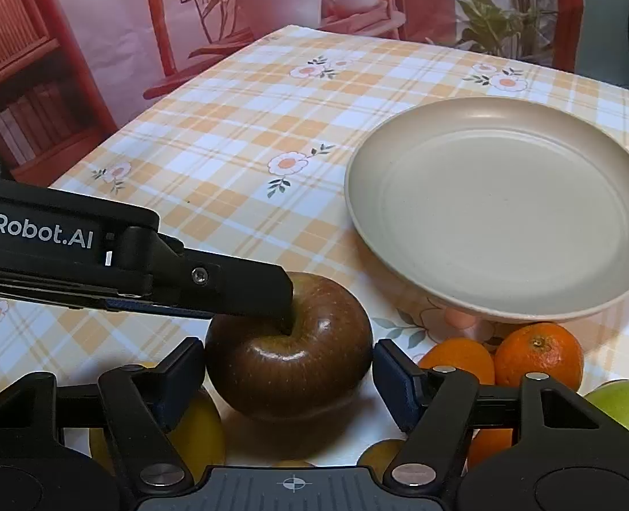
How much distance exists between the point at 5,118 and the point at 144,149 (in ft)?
1.200

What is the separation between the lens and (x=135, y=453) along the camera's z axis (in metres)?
0.061

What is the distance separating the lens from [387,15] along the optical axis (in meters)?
0.656

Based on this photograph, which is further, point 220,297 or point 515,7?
point 515,7

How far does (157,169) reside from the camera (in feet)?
1.153

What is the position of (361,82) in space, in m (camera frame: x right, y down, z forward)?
(0.048, -0.169, 0.394)

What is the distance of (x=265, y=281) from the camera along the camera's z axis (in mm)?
132

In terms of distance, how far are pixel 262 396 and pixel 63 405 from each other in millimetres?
62

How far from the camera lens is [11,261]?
7.0 centimetres

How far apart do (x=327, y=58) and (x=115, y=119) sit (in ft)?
1.208

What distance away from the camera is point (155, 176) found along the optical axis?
0.344 metres

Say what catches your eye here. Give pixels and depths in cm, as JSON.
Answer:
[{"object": "tabletop", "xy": [223, 147], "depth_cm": 35.2}, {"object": "plate", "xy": [503, 205], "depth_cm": 24.2}]

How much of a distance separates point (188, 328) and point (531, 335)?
0.174m

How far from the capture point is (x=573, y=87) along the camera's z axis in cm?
33.9

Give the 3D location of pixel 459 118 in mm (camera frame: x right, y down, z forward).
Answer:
(107, -99, 289)

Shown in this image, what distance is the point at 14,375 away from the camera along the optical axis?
0.222 m

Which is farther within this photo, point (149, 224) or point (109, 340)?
point (109, 340)
